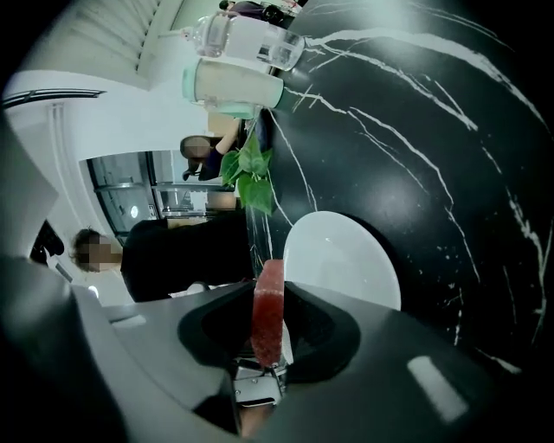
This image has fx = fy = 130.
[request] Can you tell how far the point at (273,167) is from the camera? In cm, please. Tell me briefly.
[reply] The point at (273,167) lies at roughly 24.8cm from the camera.
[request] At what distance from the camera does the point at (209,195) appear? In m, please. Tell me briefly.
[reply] Along the camera's viewing axis, the point at (209,195) is 3.165m out.
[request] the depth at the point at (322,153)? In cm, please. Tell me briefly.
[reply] From the lens, the point at (322,153) is about 12.6cm away.
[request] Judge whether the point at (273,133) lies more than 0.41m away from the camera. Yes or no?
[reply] no
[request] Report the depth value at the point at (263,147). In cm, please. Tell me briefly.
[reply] The z-distance from the camera to the point at (263,147) is 26.9cm.
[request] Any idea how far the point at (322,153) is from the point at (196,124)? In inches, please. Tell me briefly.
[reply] From the point at (322,153) to the point at (196,124) it is 112.8in.
